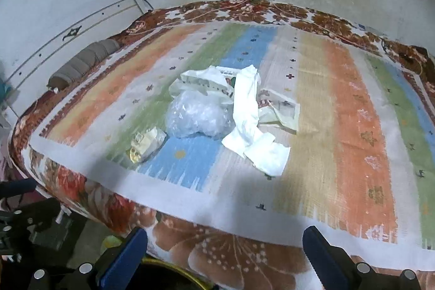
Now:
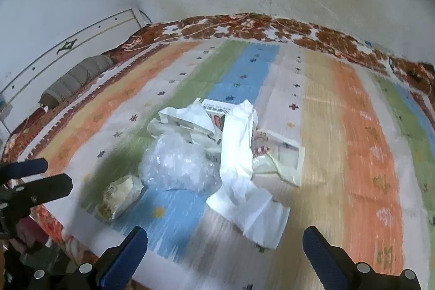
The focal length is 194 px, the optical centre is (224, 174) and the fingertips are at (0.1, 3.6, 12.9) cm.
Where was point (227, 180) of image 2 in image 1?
[239, 123]
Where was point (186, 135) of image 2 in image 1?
[203, 92]
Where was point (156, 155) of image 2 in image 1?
[181, 104]
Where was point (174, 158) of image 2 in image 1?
[196, 106]
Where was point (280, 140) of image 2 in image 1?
[279, 97]
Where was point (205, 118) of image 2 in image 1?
[220, 76]
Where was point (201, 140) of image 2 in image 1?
[216, 95]
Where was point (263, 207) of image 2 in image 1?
[268, 145]
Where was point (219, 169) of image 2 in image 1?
[232, 114]
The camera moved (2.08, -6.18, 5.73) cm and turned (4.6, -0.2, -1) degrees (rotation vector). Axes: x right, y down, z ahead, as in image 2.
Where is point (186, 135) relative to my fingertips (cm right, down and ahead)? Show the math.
In image 1: (203, 92)
Lens distortion: too large to triangulate
Depth ≈ 24.9 cm
Right of the camera ≈ -5.0 cm
Down from the camera ≈ -5.2 cm
From the fingertips = (right, down, depth) - fingertips = (-5.0, -5.2, 24.9) - (0.1, 3.6, 12.9) = (-5.1, -8.8, 12.0) cm
Would closing now pinch that exact spot? no
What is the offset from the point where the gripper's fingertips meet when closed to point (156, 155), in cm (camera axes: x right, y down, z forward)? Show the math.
In image 1: (181, 104)
Lens distortion: too large to triangulate
Depth ≈ 24.2 cm
Right of the camera ≈ -8.9 cm
Down from the camera ≈ -2.6 cm
From the fingertips = (right, down, depth) - fingertips = (-8.9, -2.6, 24.2) - (0.1, 3.6, 12.9) = (-9.0, -6.2, 11.3) cm
Would closing now pinch that exact spot? no
